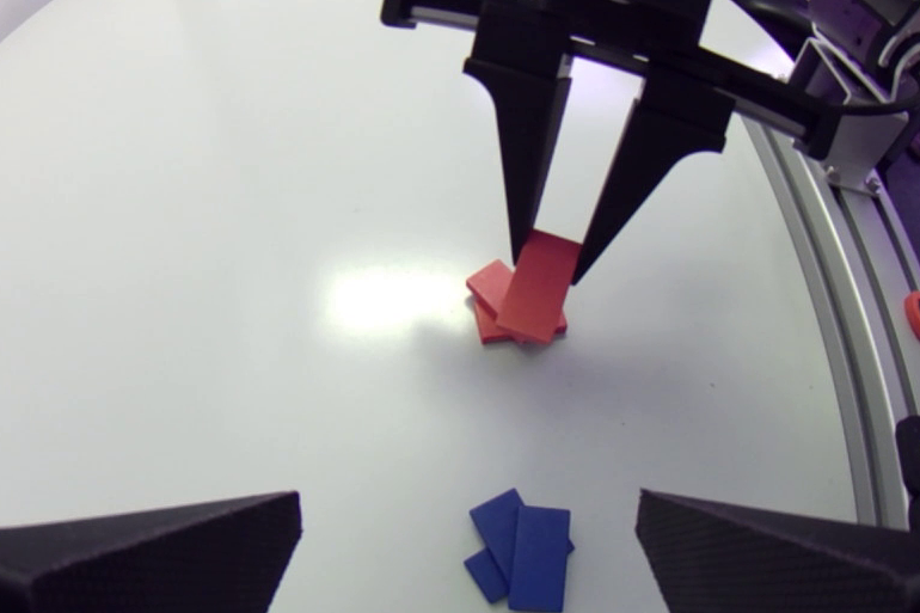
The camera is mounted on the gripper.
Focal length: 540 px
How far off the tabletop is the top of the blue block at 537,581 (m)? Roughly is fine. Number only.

0.02

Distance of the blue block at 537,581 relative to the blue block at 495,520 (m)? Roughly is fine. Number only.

0.03

